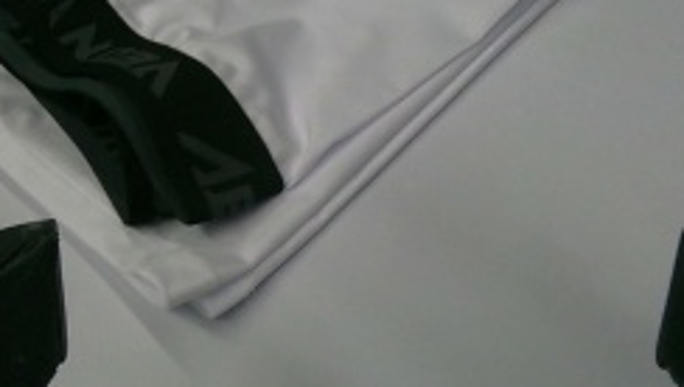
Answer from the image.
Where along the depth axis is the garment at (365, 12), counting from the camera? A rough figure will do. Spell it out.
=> Two hundred fifty-five millimetres
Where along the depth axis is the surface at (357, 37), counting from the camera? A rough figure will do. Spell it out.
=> Two hundred forty-six millimetres
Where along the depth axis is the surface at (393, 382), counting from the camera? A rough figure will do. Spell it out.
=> One hundred fifty-eight millimetres
